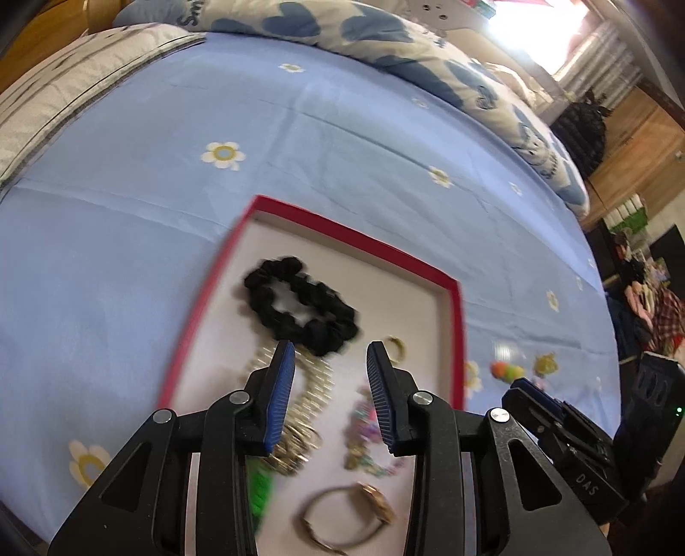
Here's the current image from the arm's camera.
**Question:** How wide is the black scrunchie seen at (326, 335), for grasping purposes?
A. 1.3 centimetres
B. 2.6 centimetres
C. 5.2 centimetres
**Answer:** C.

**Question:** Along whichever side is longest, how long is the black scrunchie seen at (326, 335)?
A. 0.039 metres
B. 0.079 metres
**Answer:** B.

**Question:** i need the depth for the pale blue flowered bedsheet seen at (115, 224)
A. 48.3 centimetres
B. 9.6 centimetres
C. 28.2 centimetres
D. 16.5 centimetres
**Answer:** D.

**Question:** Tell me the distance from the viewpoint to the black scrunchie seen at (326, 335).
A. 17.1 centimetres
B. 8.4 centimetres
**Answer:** A.

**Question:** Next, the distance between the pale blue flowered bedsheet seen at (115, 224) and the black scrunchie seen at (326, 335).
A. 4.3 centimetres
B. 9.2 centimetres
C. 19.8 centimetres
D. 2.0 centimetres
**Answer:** C.

